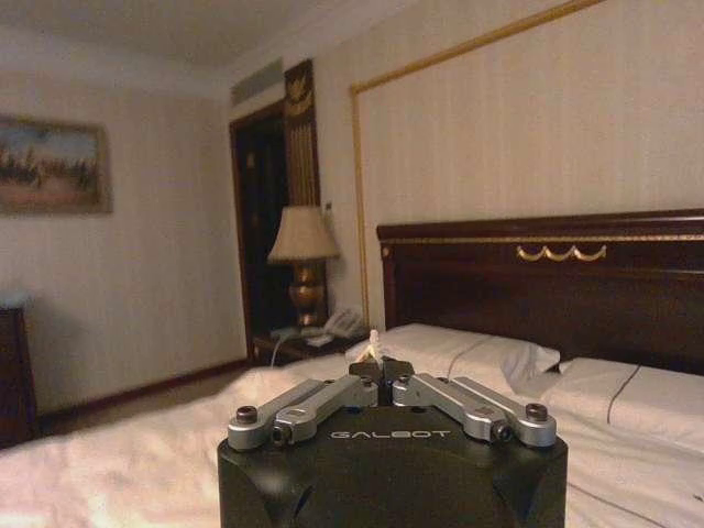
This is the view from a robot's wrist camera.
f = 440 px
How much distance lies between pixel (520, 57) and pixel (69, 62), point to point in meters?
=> Somewhere around 2.91m.
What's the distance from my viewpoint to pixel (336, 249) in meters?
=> Around 2.66m.
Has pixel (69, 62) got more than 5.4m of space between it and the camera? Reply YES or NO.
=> NO
